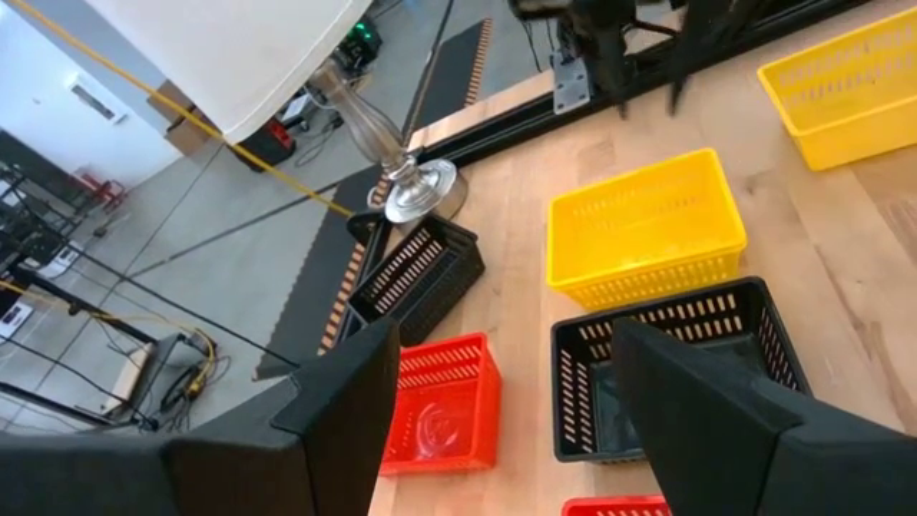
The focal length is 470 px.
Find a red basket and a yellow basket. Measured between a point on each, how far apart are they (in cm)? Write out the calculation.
Red basket: pixel (447, 402), depth ~ 45.6 cm
Yellow basket: pixel (841, 86), depth ~ 42.5 cm
Difference across the image ~ 47.2 cm
Depth difference = 45.6 - 42.5 = 3.1 cm
Straight-line distance = sqrt(difference across the image**2 + depth difference**2) = sqrt(47.2**2 + 3.1**2) = 47.3 cm
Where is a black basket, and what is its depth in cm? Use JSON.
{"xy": [434, 244], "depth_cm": 59.9}
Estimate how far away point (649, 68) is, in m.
0.598
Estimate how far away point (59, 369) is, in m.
3.023
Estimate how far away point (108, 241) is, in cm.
498.3
